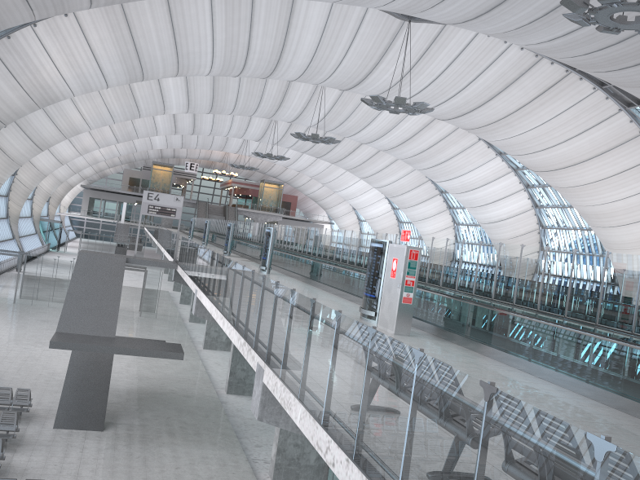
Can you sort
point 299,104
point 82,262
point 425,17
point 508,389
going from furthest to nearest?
point 299,104
point 425,17
point 82,262
point 508,389

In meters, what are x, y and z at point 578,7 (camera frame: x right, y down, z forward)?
(7.33, -6.59, 20.25)

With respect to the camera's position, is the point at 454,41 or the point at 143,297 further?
the point at 143,297

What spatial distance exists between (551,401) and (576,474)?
6893 mm

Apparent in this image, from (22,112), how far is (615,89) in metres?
34.5

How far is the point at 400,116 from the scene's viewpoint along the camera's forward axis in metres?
61.2

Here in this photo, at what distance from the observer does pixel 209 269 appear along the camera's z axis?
17.1 meters

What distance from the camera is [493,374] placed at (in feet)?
36.4

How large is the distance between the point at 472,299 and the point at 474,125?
34.9m

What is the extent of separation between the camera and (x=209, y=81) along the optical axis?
57.3 m

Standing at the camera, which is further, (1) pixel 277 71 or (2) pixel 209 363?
(1) pixel 277 71

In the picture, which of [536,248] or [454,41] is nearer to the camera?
[536,248]

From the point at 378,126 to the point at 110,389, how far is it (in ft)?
135

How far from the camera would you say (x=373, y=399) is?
17.8 ft

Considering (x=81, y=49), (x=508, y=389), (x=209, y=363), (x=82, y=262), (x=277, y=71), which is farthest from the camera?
(x=277, y=71)

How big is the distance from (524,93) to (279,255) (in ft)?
68.1

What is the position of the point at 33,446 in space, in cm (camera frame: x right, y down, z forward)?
(-777, 559, 1989)

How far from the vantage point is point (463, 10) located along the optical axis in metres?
29.8

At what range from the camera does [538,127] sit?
46.8m

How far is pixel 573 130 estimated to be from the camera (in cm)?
4606

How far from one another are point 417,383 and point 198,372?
94.6 ft

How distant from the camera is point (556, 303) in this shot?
46.0ft

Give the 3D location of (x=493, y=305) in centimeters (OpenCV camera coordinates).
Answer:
(384, 144, 1587)
